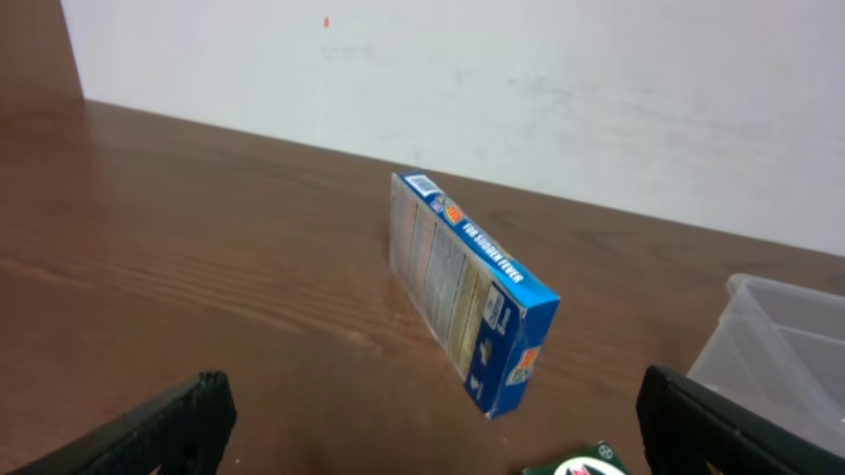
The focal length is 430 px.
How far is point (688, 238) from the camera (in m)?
0.575
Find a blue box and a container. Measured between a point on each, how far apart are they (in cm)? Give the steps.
Blue box: at (485, 304), depth ~ 26.1 cm
Container: at (770, 362), depth ~ 24.7 cm
Gap in the image plane ~ 16.8 cm
Depth gap = 26.1 - 24.7 = 1.4 cm
Total distance = sqrt(gap in the image plane**2 + depth gap**2) = sqrt(16.8**2 + 1.4**2) = 16.9 cm
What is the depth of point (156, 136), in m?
0.562
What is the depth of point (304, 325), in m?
0.328
